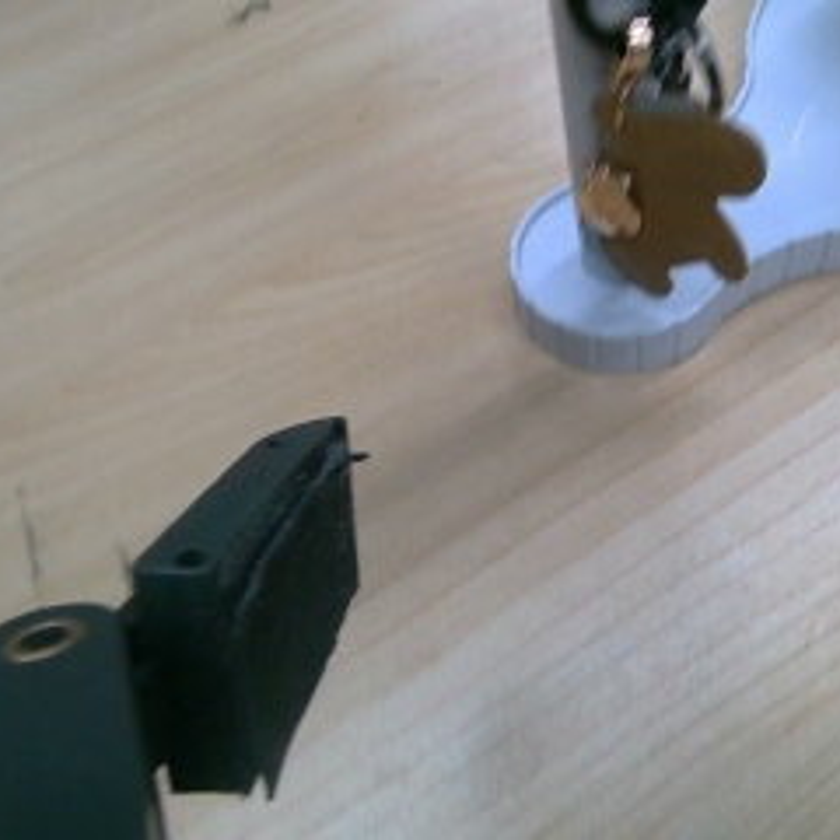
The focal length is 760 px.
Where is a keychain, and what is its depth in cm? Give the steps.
Location: (677, 162)
Edges: (598, 135), (764, 164)
Span in the image = sqrt((764 - 598)^2 + (164 - 135)^2) = 169 px
Physical span: about 3.2 cm
Distance from the camera = focal length * physical span / span in the image = 760 * 3.2 / 169 = 14.4 cm
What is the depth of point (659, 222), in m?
0.16
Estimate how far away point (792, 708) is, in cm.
15.3
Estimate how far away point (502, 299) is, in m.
0.21
